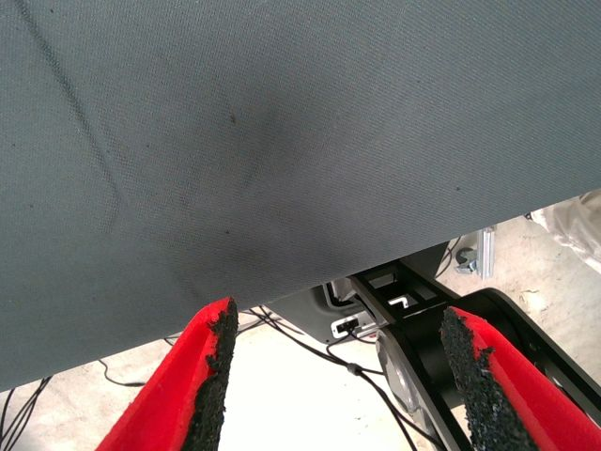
For pixel 37,346 and pixel 465,370, whose distance to the camera is larger?
(A) pixel 37,346
(B) pixel 465,370
A

Find out if pixel 519,36 is farther than 6.5 cm from the camera
(A) Yes
(B) No
A

Depth estimate for pixel 349,116, please.
(A) 3 cm
(B) 14 cm
(C) 32 cm
(D) 7 cm
B

